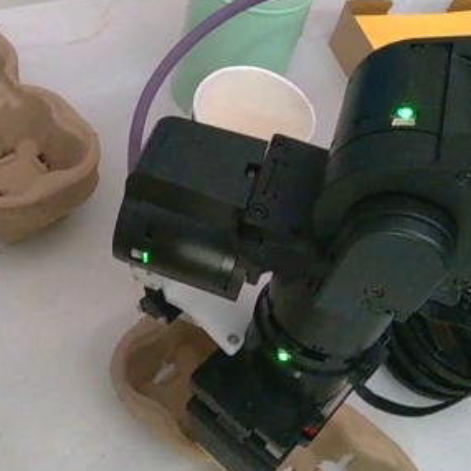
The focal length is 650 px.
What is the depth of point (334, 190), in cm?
21.7
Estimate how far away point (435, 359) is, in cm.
45.8
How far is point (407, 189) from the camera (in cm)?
20.3
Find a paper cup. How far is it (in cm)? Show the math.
Pixel: (252, 101)
Edge pixels: (198, 86), (314, 118)
Apparent size = √((314 − 198)² + (118 − 86)²) = 120 px
True size ≈ 8.7 cm
Distance from the camera = focal length × true size / apparent size = 650 × 8.7 / 120 = 47.1 cm
